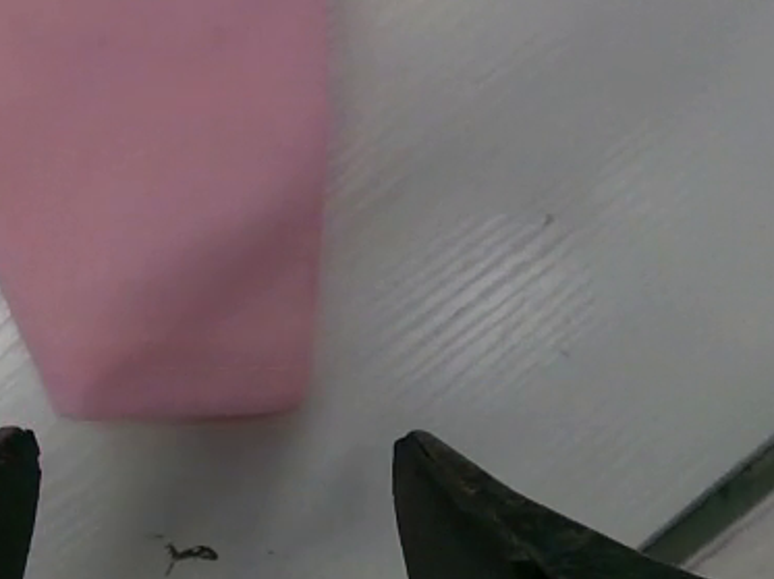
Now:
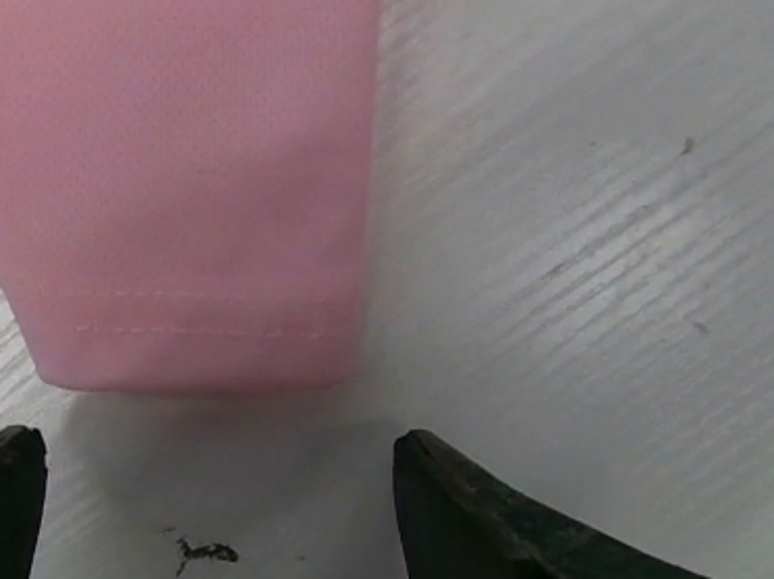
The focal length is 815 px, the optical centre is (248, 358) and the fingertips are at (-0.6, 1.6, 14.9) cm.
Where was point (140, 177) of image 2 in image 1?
[135, 243]
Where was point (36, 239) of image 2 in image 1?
[55, 297]
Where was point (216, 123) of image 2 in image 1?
[197, 200]
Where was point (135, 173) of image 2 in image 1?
[132, 240]
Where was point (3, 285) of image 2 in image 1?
[16, 331]
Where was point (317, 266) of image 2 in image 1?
[281, 315]
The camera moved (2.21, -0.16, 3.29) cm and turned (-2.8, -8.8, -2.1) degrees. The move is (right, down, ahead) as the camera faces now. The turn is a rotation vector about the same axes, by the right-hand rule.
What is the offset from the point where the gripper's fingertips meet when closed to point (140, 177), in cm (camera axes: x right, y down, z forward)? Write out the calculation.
In image 1: (135, 243)
Lens distortion: small
Without the rotation = (135, 243) rotated by (2.8, 8.8, 2.1) degrees = (265, 201)
Disparity in x = 265 - 140 = 125 px
Pixels from centre = 265 - 248 = 17 px
Depth = (focal length * move right - pixels from centre * move ahead) / disparity = (815 * 2.21 - 17 * 3.29) / 125 = (1801.15 - 55.93) / 125 = 1745.22 / 125 = 14.0 cm
Right of the camera = (x - centre x) * depth / focal length = (140 - 248) * 14.0 / 815 = -1.9 cm
Down from the camera = (y - centre y) * depth / focal length = (177 - 358) * 14.0 / 815 = -3.1 cm
From the fingertips = (right, down, depth) - fingertips = (-1.9, -3.1, 14.0) - (-0.6, 1.6, 14.9) = (-1.3, -4.7, -0.9) cm
Between the fingers? no
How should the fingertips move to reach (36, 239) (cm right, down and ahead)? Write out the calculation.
In image 1: (55, 297)
Lens distortion: small
Without the rotation = (55, 297) rotated by (2.8, 8.8, 2.1) degrees = (186, 254)
Disparity in x = 186 - 36 = 150 px
Pixels from centre = 186 - 248 = -62 px
Depth = (focal length * move right - pixels from centre * move ahead) / disparity = (815 * 2.21 - (-62) * 3.29) / 150 = (1801.15 - (-203.98)) / 150 = 2005.13 / 150 = 13.4 cm
Right of the camera = (x - centre x) * depth / focal length = (36 - 248) * 13.4 / 815 = -3.5 cm
Down from the camera = (y - centre y) * depth / focal length = (239 - 358) * 13.4 / 815 = -2.0 cm
From the fingertips = (right, down, depth) - fingertips = (-3.5, -2.0, 13.4) - (-0.6, 1.6, 14.9) = (-2.9, -3.6, -1.5) cm
Between the fingers? no
